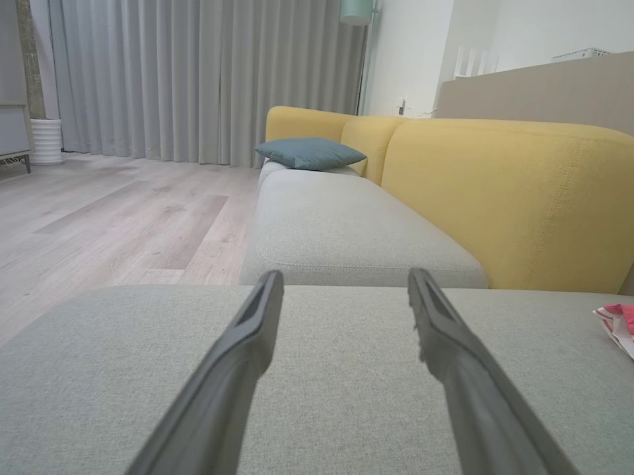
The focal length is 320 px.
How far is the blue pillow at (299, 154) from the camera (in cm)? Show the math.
Real size: about 58.9 cm
Opposite edges: (260, 154), (362, 154)
Size in pixels = 362 - 260 = 102 px
Distance = focal length * real size / size in pixels = 320 * 58.9 / 102 = 184.8 cm
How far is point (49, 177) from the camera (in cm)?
227.9
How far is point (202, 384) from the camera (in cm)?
6.7
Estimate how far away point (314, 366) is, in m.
0.323
